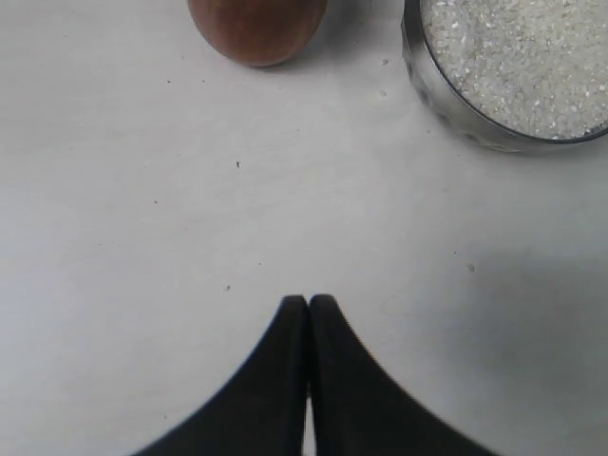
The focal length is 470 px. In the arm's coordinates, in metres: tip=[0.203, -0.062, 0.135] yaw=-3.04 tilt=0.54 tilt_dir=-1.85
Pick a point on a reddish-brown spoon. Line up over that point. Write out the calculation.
Reddish-brown spoon: pixel (254, 32)
Spot straight below the gripper: (248, 299)
Error right in the image ~ -0.005 m
Error up in the image ~ 0.131 m
Image right, in the arm's axes = (cos(yaw), sin(yaw)) = (cos(-3.04), sin(-3.04)) = (-0.995, -0.101)
Image up, in the arm's axes = (-sin(yaw), cos(yaw)) = (0.101, -0.995)
Move = error right * image right + error up * image up = -0.005 * (-0.995, -0.101) + 0.131 * (0.101, -0.995) = (0.018, -0.130) m
Target = tip + move = (0.203, -0.062) + (0.018, -0.130) = (0.221, -0.192) m
Distance to move = sqrt(0.018**2 + (-0.130)**2) = 0.131 m
Already lined up (within 0.02 m)? 0.131 >= 0.02, so no
